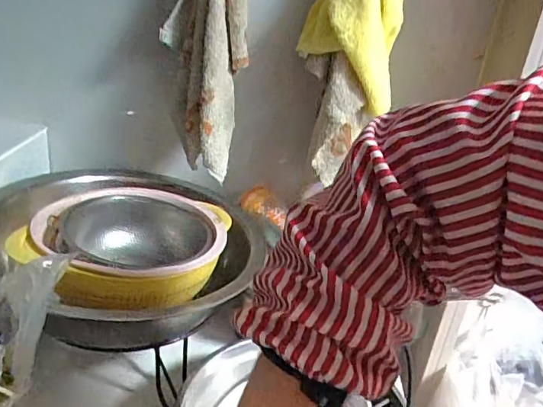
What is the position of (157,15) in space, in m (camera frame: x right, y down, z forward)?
(-0.137, -0.227, 0.604)

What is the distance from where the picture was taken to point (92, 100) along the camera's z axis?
2.889 ft

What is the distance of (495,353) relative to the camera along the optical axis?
77.2 centimetres

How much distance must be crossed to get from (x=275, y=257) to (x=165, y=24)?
0.38 m

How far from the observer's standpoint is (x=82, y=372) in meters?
0.67

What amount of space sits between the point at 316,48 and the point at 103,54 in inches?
12.99

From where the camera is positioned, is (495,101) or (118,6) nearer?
(495,101)

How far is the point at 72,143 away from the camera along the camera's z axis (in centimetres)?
97.9

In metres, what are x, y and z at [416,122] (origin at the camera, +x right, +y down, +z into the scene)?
(0.091, -0.051, 0.311)

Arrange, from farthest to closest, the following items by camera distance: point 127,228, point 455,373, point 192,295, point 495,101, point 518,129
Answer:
point 455,373 > point 127,228 > point 192,295 > point 495,101 > point 518,129

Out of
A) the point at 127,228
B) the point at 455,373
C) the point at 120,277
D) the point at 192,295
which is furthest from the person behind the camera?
the point at 455,373

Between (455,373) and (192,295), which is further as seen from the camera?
(455,373)

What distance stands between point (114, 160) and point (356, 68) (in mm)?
541

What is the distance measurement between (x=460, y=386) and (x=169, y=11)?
0.68 metres

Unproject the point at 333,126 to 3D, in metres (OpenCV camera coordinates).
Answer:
(0.083, -0.102, 0.661)

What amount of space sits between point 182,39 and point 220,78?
6.7cm

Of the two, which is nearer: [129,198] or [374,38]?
[374,38]

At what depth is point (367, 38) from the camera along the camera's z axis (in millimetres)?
637

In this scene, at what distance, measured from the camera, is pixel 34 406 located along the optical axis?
0.59 meters

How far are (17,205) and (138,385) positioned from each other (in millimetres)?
283

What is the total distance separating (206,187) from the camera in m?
0.78

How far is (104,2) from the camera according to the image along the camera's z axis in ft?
2.14

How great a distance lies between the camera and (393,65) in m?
0.68
